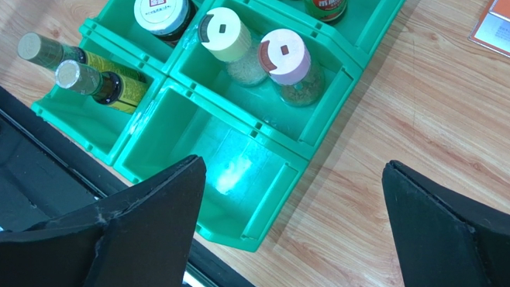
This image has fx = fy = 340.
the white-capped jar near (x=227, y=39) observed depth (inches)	13
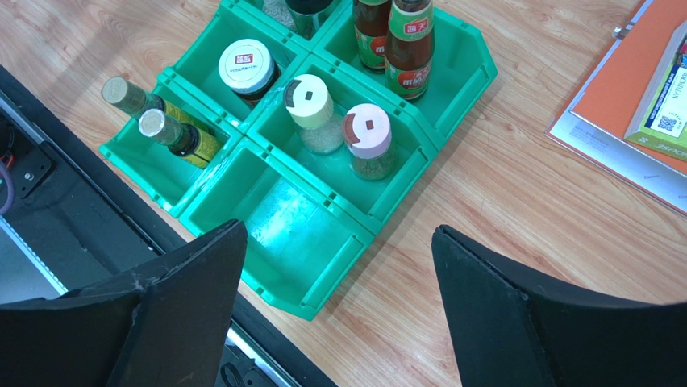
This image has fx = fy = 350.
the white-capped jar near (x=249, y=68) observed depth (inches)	15
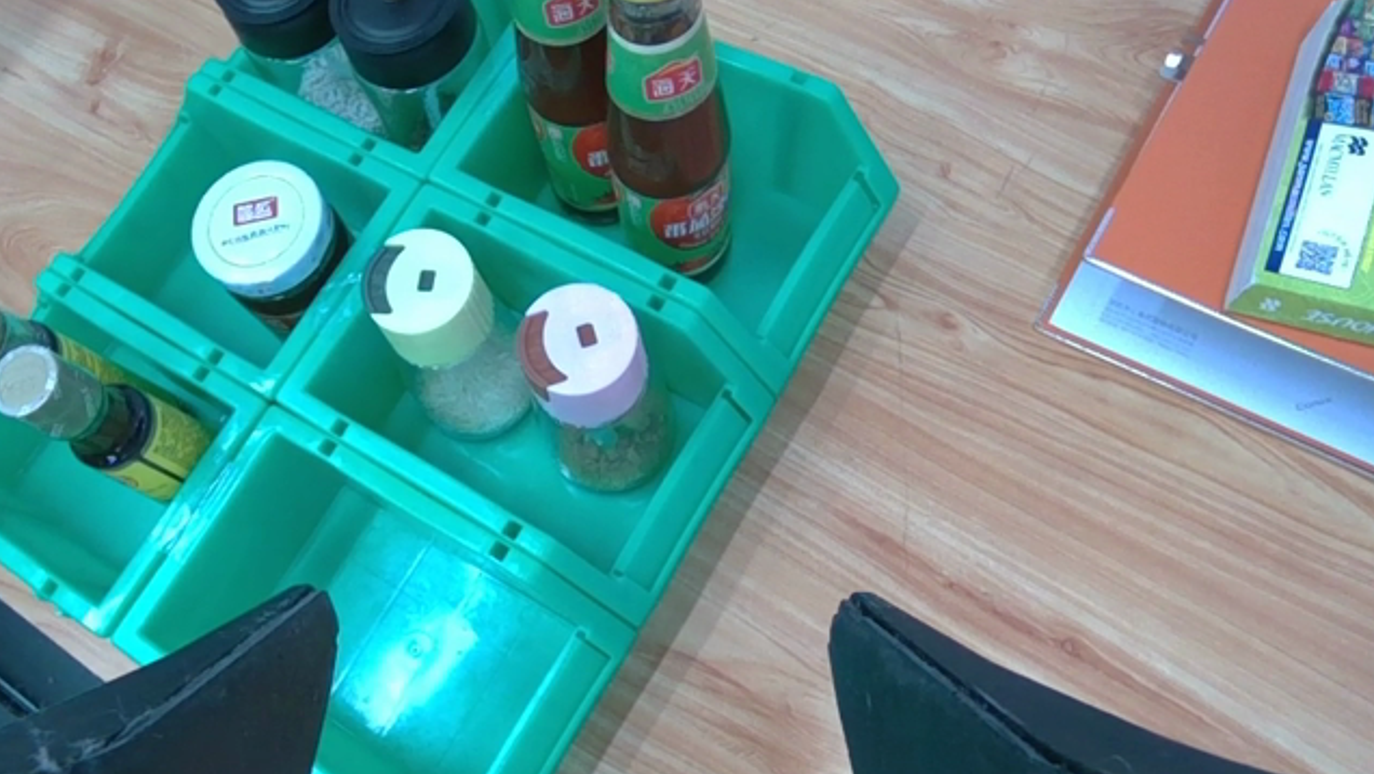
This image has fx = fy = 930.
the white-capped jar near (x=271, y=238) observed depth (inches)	16
